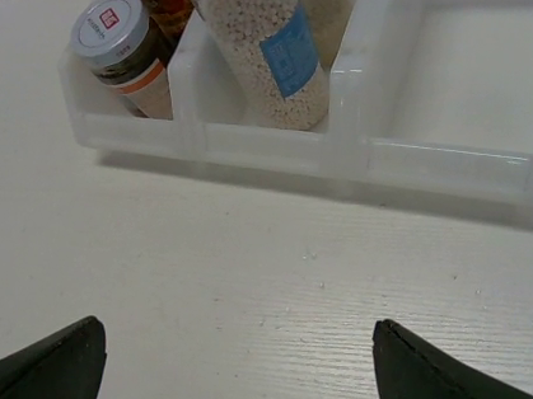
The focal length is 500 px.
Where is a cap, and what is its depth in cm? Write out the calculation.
Location: (113, 26)
Endpoints: (82, 57), (140, 0)
Size in pixels = √((140 − 82)² + (57 − 0)²) = 81 px
Actual size ≈ 5.9 cm
Distance = focal length × actual size / size in pixels = 500 × 5.9 / 81 = 36.4 cm
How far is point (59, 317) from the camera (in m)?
0.399
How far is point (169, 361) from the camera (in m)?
0.349
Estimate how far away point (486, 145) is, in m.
0.323
